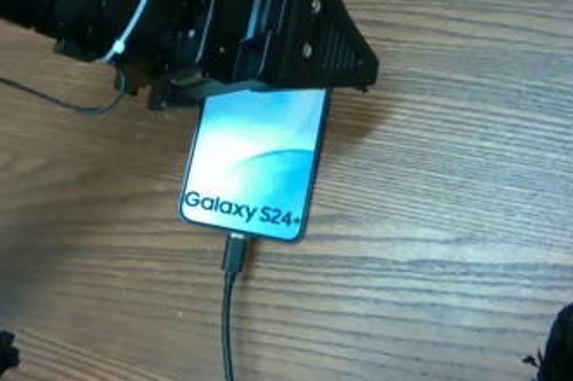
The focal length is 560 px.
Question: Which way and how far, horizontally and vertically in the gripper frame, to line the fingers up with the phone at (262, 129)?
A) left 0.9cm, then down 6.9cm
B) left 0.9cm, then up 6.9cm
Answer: A) left 0.9cm, then down 6.9cm

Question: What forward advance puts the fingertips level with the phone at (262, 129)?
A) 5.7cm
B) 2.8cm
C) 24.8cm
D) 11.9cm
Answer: C) 24.8cm

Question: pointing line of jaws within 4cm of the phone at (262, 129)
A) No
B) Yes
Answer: A) No

